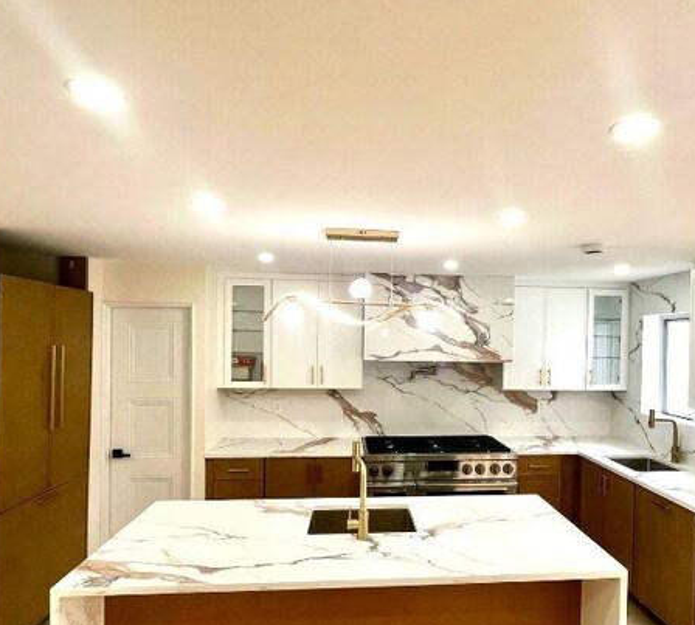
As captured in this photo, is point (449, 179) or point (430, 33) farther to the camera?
point (449, 179)

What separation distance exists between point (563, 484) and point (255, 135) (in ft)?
11.8

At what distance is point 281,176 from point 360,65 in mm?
750

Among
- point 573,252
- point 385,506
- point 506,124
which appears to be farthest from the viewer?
point 573,252

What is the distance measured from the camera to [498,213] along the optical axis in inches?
87.8

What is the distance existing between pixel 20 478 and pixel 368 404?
2558 millimetres

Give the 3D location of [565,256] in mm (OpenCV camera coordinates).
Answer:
(1362, -337, 3277)

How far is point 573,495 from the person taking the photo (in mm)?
3912

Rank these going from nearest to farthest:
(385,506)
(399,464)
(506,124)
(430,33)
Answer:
(430,33) < (506,124) < (385,506) < (399,464)

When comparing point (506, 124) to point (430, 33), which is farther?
point (506, 124)

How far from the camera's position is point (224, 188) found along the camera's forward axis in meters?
1.96

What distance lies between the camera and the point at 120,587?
5.28 feet

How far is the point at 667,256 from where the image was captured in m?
3.15

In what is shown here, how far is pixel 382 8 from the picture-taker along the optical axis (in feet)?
3.05

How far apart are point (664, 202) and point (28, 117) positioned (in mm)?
2128

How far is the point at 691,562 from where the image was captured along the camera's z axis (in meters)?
2.64

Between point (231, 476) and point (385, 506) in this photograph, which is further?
point (231, 476)

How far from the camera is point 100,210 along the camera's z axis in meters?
2.33

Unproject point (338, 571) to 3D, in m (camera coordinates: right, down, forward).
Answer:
(-0.03, 0.90, 1.73)

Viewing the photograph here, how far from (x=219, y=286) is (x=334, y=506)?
7.21 ft

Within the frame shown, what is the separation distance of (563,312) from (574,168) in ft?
9.51

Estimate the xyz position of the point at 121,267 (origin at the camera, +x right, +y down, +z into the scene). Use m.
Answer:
(-1.65, -0.32, 3.89)

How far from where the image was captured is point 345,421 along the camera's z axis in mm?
4381
